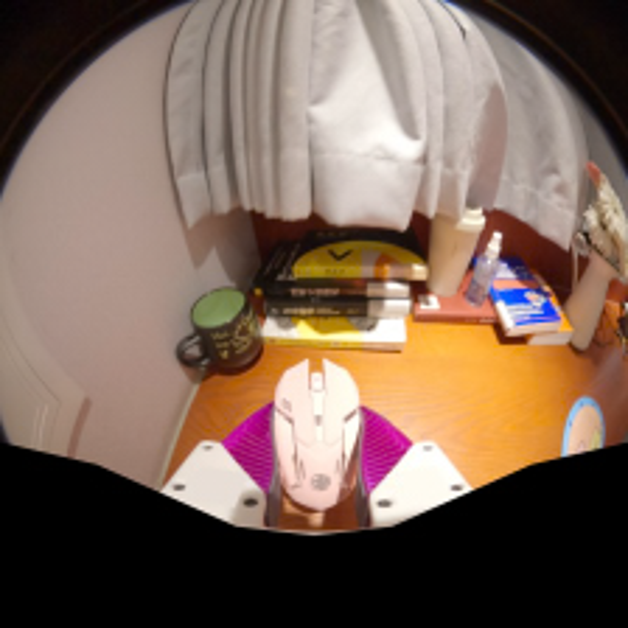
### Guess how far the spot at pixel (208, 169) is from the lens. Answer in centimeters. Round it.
26 cm

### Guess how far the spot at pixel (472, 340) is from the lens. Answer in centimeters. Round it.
34 cm

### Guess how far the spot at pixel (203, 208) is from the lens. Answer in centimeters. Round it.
28 cm

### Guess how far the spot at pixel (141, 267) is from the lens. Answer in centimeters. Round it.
21 cm

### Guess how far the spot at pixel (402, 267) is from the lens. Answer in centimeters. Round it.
34 cm

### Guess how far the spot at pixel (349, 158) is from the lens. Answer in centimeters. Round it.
19 cm

